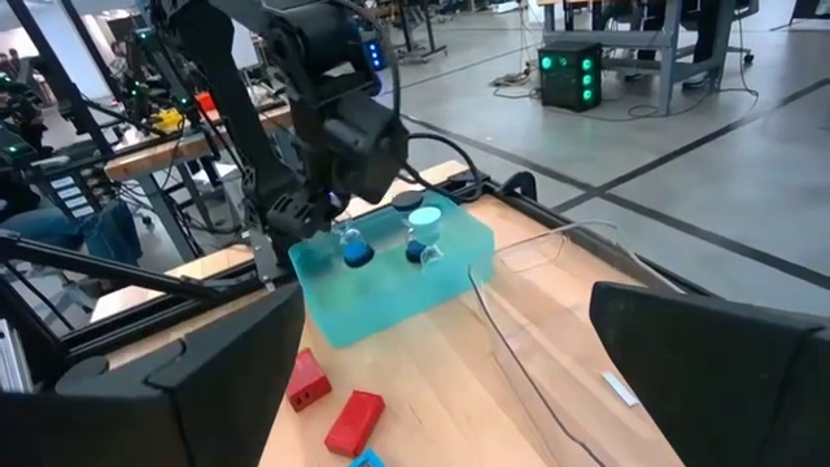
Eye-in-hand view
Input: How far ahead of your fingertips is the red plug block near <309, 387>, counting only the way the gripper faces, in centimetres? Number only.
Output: 26.7
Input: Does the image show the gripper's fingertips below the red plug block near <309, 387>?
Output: no
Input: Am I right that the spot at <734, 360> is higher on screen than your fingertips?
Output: no
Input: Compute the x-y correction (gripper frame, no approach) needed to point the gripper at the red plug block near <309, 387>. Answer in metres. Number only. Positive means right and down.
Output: (-0.123, 0.260)
